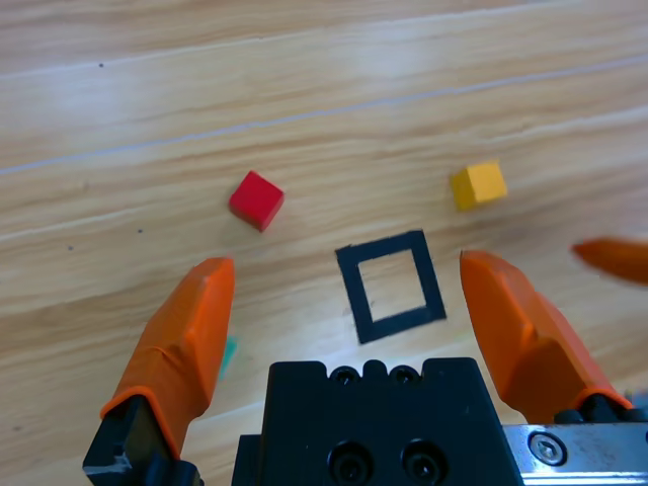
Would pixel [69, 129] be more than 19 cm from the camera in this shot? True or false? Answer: True.
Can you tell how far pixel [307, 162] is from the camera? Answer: 43.8 cm.
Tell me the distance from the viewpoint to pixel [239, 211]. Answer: 38.6 cm.
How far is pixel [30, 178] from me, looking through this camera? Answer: 39.4 cm.
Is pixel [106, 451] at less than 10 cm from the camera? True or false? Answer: True.
